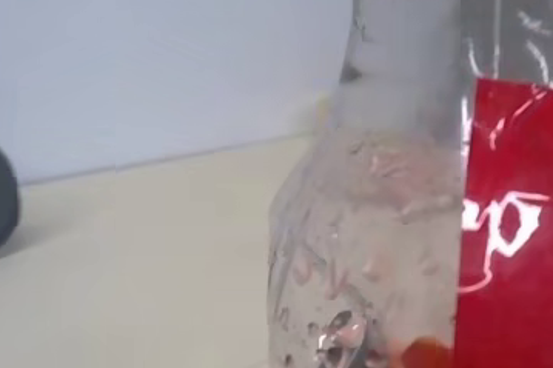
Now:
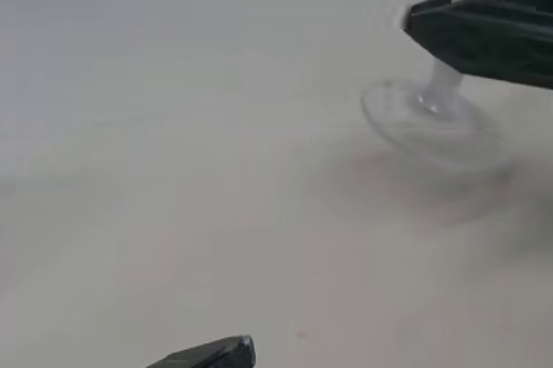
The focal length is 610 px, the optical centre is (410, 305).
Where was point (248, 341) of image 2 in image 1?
out of view
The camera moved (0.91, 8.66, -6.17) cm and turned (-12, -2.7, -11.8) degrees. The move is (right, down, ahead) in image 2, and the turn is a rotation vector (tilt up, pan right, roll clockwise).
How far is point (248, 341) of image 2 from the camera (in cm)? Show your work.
Match in image 1: out of view, so can't triangulate
Depth by eye ≈ 10.4 cm
